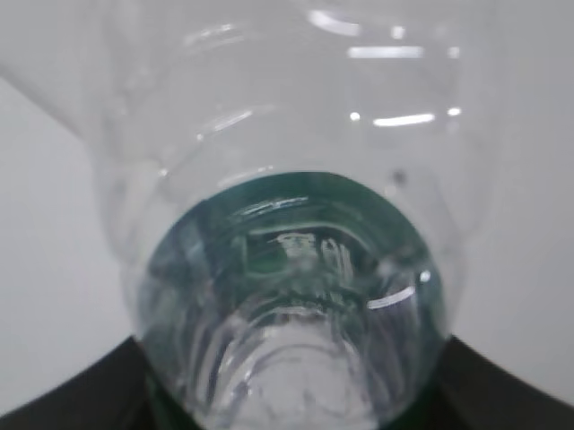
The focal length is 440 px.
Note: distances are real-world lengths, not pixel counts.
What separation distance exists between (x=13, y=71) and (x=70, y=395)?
52.4 centimetres

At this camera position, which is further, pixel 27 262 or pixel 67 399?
pixel 27 262

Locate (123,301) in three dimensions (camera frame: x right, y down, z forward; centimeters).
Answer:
(-13.5, 8.4, 36.2)

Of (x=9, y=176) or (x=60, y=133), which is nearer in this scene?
(x=9, y=176)

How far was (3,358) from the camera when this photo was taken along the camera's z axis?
10.67 inches

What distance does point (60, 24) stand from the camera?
0.466 m

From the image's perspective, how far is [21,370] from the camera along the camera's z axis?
0.273 metres

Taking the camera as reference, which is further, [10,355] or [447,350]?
[10,355]

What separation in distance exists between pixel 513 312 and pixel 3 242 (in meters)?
0.479

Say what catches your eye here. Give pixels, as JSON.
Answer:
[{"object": "bottle", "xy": [287, 270]}]

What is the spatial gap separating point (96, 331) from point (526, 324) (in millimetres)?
417

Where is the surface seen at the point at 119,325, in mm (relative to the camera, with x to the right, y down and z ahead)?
(-131, 99, 343)

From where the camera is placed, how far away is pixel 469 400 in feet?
0.212

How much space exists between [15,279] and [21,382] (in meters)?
0.083

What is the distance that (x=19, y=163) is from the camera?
0.413 meters

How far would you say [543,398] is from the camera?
64 millimetres

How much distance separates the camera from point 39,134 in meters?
0.464

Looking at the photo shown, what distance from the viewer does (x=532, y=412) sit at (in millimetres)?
61
